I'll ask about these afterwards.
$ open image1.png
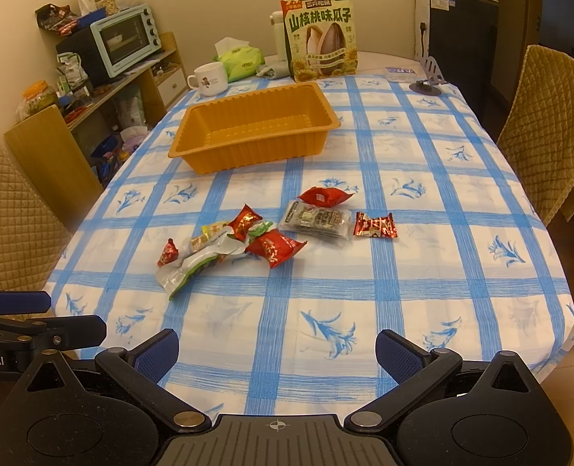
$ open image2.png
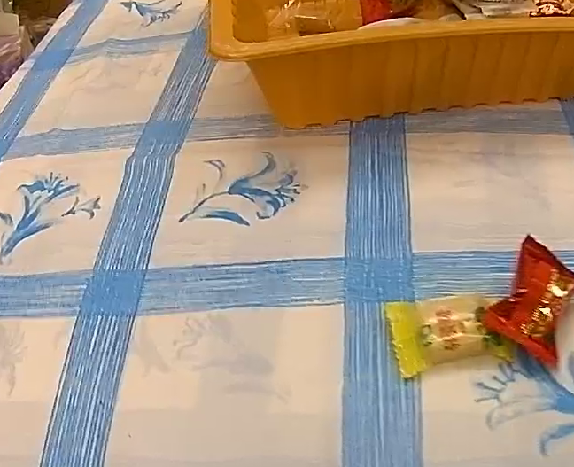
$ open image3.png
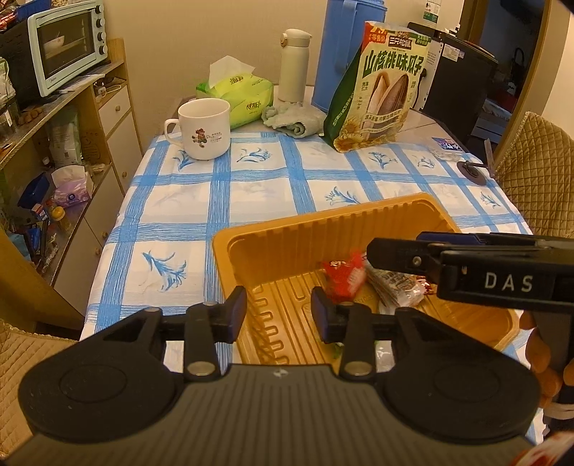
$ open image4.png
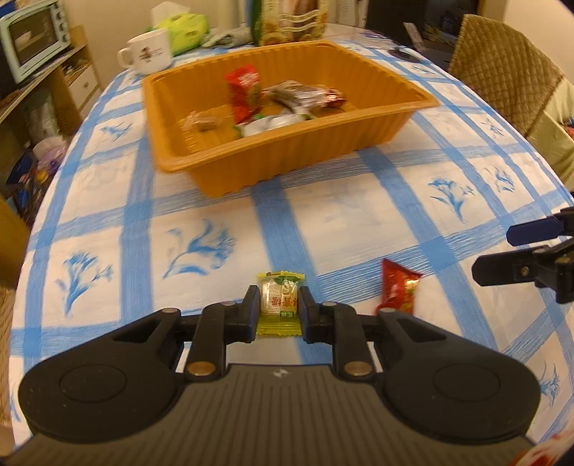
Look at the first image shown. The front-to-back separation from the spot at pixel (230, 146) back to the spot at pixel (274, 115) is 15.1cm.
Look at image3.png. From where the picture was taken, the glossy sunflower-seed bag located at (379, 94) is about 40.8cm away.
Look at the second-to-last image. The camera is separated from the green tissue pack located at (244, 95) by 47.3cm.
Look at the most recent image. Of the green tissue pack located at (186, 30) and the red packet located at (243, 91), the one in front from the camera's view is the red packet.
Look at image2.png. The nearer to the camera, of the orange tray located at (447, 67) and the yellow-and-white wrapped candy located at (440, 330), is the yellow-and-white wrapped candy.
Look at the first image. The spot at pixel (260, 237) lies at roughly 35.8cm from the camera.
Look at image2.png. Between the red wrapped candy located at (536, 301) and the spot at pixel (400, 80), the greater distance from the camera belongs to the spot at pixel (400, 80).
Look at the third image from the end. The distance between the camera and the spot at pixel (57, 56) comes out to 46.8cm.
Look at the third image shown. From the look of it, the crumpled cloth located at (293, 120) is 47.5cm from the camera.
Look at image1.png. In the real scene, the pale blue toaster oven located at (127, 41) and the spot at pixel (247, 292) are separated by 145.9cm, point to point.
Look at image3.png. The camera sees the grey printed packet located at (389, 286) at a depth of 25.7cm.
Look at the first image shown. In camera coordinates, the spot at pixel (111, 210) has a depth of 48.9cm.
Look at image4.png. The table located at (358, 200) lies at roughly 22.5cm from the camera.
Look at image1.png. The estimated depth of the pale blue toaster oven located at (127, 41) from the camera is 109.7cm.
